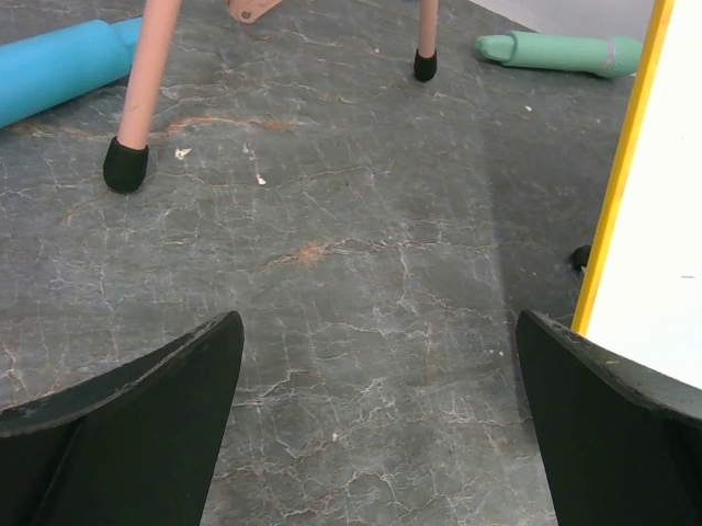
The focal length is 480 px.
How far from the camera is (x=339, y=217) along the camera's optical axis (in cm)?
30.4

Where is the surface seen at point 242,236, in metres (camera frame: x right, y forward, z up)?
(-0.061, 0.274, 0.015)

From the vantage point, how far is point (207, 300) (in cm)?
24.9

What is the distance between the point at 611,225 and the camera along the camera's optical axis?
211 millimetres

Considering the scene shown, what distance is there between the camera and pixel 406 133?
0.37m

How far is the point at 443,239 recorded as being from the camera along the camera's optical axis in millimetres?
325

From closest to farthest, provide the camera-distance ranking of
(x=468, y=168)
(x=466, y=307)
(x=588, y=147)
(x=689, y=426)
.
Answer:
(x=689, y=426)
(x=466, y=307)
(x=468, y=168)
(x=588, y=147)

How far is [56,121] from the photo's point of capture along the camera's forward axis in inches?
10.65

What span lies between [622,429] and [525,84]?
45.8 cm

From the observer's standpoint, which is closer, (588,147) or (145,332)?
(145,332)

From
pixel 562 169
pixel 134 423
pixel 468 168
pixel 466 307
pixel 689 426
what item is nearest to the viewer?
pixel 689 426

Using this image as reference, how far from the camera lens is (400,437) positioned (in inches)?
9.70

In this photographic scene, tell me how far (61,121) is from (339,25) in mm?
235

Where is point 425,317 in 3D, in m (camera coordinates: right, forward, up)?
(0.046, 0.288, -0.033)

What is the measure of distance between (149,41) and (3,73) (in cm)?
8.1

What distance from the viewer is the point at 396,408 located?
253 mm

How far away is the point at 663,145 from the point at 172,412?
8.82 inches

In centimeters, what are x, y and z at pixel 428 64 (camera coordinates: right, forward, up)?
(6.5, 39.1, 16.5)

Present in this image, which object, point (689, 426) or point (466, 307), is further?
point (466, 307)

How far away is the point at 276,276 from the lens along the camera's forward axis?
269 millimetres

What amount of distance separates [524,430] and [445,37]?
36.8cm

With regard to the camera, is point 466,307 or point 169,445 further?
point 466,307

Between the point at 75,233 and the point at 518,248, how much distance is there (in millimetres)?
280
